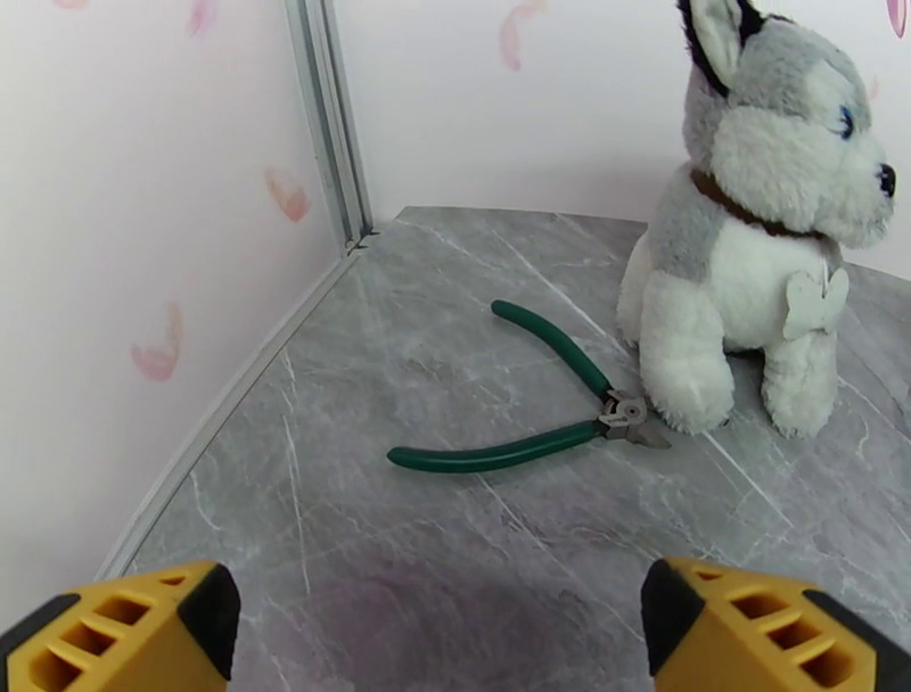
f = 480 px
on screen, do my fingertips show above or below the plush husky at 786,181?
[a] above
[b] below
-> b
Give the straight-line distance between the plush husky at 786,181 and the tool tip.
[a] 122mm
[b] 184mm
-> b
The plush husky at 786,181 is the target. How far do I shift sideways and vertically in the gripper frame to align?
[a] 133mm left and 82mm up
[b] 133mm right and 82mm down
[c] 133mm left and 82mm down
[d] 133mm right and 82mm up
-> d
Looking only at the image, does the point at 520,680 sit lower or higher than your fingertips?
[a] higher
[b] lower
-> b
